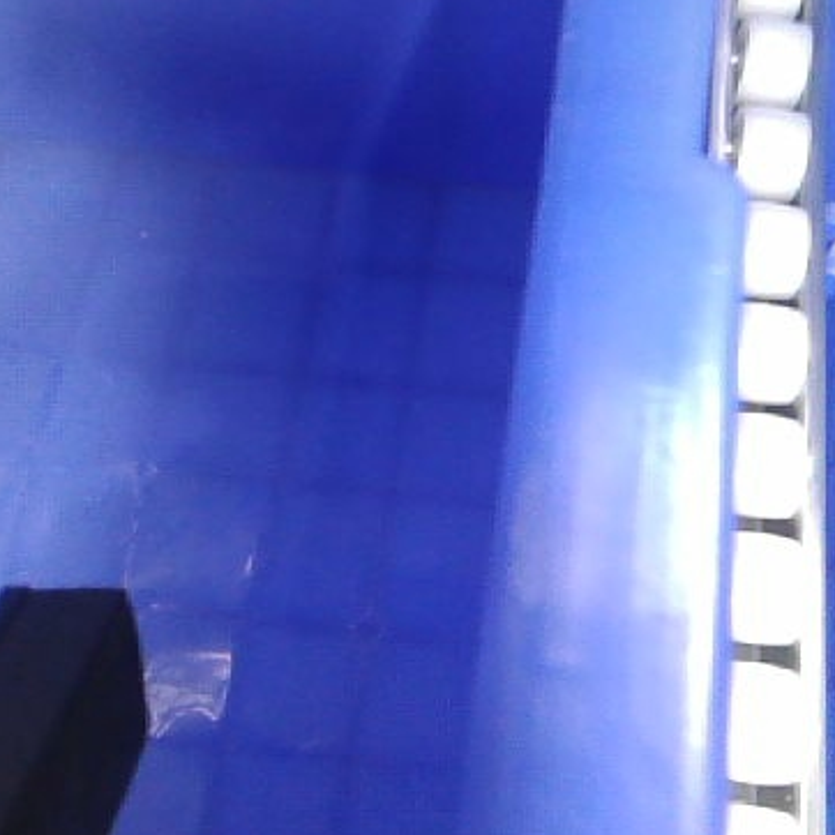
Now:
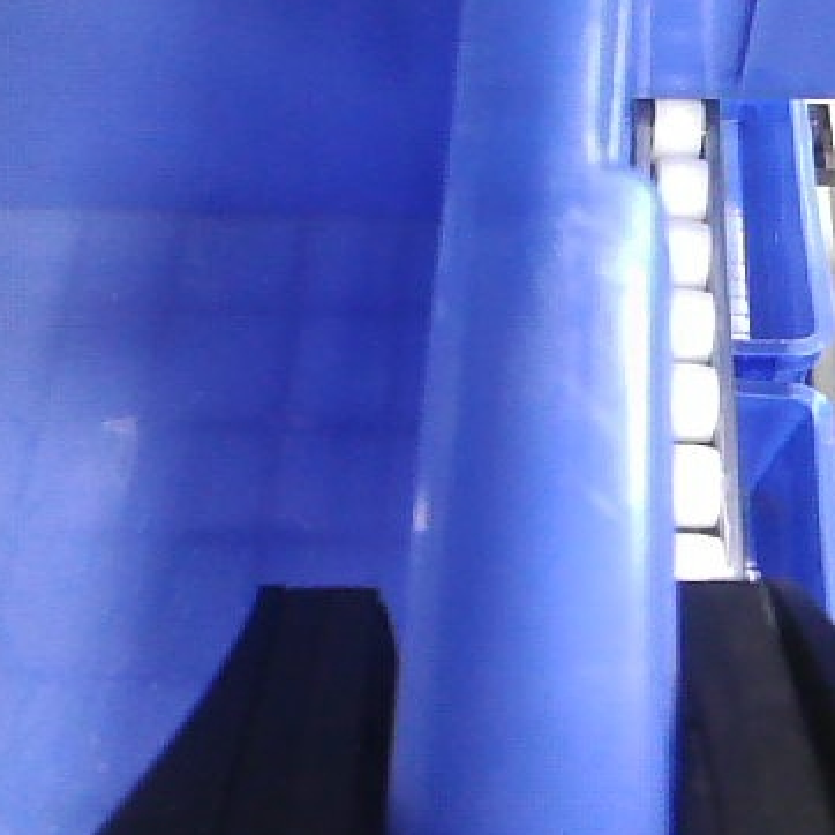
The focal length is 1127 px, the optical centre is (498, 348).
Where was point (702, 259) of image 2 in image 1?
[797, 169]
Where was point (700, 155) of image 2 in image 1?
[798, 16]
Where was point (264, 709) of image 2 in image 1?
on the gripper
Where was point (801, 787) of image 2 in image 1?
on the gripper
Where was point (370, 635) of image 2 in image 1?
on the gripper
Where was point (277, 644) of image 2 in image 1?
on the gripper
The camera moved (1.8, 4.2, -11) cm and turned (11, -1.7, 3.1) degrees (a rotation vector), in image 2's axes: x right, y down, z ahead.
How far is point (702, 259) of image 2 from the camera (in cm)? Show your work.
Match in image 1: (797, 169)
Lens distortion: small
Corrected for the turn = (797, 169) rotated by (-11, 1.7, -3.1) degrees = (825, 370)
Shift in x = 825 - 702 = 123 px
Pixels from centre = 825 - 498 = 327 px
Depth = (focal length × move right - pixels from centre × move ahead) / shift = (1127 × 1.8 - 327 × (-11)) / 123 = (2028.6 - (-3597)) / 123 = 5625.6 / 123 = 45.7 cm
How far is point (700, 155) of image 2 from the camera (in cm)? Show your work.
Match in image 1: (798, 16)
Lens distortion: small
Corrected for the turn = (798, 16) rotated by (-11, 1.7, -3.1) degrees = (810, 223)
Shift in x = 810 - 700 = 110 px
Pixels from centre = 810 - 498 = 312 px
Depth = (focal length × move right - pixels from centre × move ahead) / shift = (1127 × 1.8 - 312 × (-11)) / 110 = (2028.6 - (-3432)) / 110 = 5460.6 / 110 = 49.6 cm
